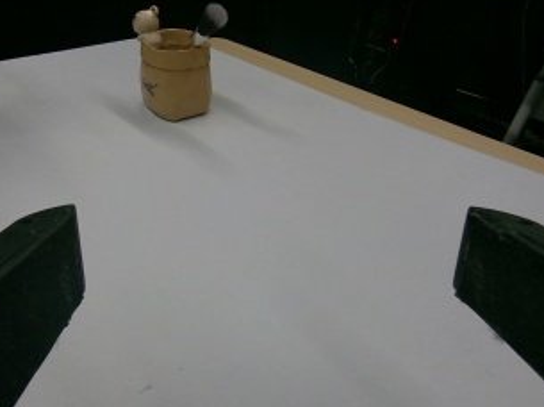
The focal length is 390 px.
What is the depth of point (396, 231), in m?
0.292
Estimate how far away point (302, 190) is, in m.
0.328
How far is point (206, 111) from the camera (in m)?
0.434
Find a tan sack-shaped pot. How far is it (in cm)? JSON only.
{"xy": [175, 75], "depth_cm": 39.0}
